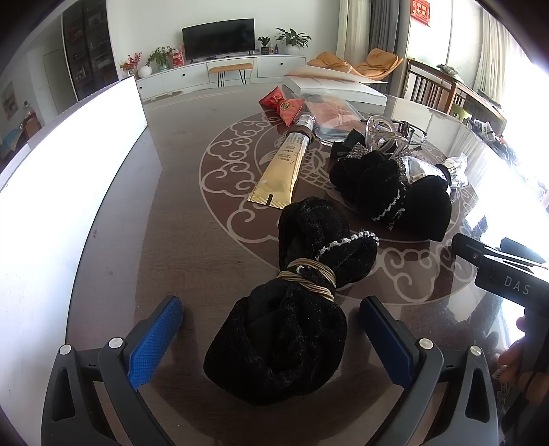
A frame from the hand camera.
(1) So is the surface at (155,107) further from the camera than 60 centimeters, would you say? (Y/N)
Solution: N
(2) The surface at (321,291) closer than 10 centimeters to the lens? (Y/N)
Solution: Y
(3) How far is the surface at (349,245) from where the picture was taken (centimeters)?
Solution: 9.4 centimeters
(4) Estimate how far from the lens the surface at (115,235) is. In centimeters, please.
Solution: 14.9 centimeters
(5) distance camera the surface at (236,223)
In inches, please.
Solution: 6.1 inches
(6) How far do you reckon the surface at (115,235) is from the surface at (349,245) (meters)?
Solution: 0.180 meters
